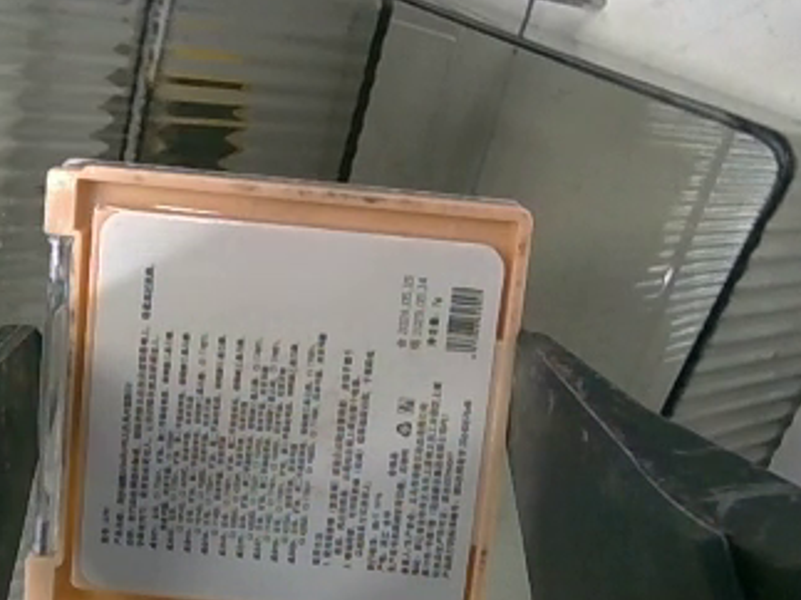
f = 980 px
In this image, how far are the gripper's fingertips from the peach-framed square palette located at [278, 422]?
16 millimetres.
